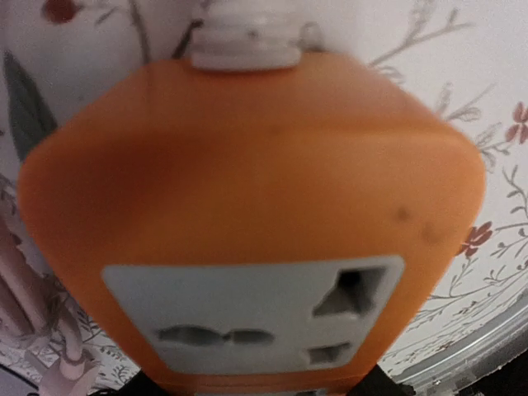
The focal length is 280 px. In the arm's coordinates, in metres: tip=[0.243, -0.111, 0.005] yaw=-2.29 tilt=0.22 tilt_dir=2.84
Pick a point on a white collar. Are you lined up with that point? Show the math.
White collar: at (246, 43)
Where the gripper would land: (261, 328)
Offset right in the image ≈ -0.003 m
Offset up in the image ≈ 0.093 m
Image right, in the arm's axes = (cos(yaw), sin(yaw)) = (cos(-2.29), sin(-2.29)) = (-0.659, -0.752)
Image up, in the arm's axes = (-sin(yaw), cos(yaw)) = (0.752, -0.659)
Move = offset right × image right + offset up × image up = -0.003 × (-0.659, -0.752) + 0.093 × (0.752, -0.659) = (0.072, -0.059) m
Goal = tip + move = (0.243, -0.111) + (0.072, -0.059) = (0.315, -0.170) m
Distance to move = √(0.072² + (-0.059)²) = 0.093 m
Lined up (within 0.02 m)? 0.093 ≥ 0.02, so no
